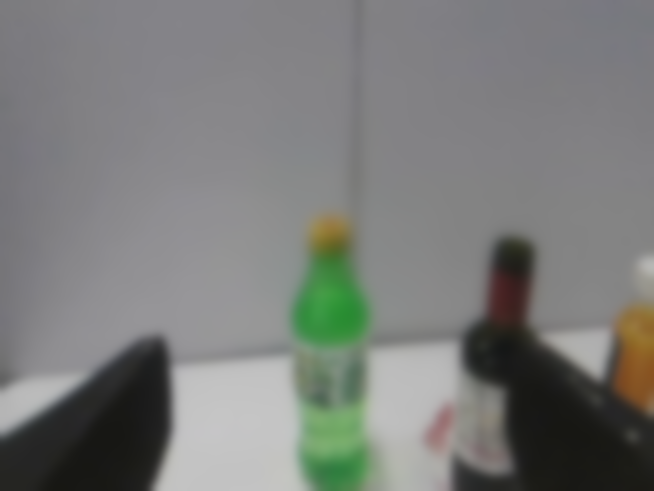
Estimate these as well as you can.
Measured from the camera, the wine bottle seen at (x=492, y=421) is 41 cm away.
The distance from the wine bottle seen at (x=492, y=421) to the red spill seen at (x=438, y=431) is 12 cm.
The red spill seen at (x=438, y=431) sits 53 cm from the camera.
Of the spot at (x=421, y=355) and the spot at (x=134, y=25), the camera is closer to the spot at (x=134, y=25).
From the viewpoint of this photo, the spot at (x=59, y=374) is 63 cm away.
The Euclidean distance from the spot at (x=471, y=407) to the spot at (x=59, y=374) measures 44 cm.
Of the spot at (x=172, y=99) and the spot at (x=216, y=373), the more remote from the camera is the spot at (x=216, y=373).
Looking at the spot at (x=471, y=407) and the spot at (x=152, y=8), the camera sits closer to the spot at (x=471, y=407).
